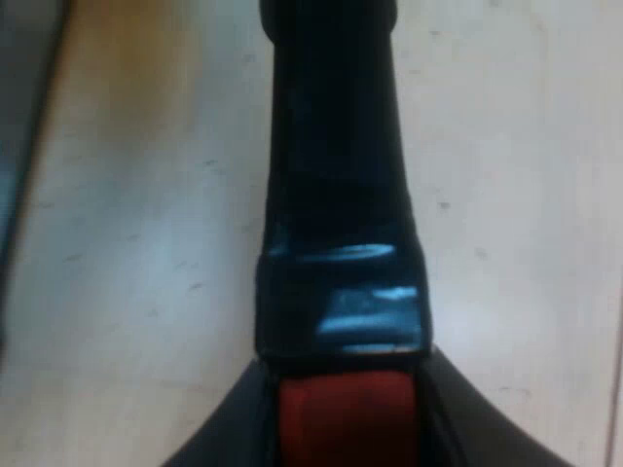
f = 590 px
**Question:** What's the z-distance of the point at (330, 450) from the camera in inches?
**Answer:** ~3.4 inches

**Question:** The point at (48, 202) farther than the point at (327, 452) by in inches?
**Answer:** ~6.3 inches

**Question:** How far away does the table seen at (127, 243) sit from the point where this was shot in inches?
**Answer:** ~9.7 inches

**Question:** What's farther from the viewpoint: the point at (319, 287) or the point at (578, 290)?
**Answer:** The point at (578, 290)

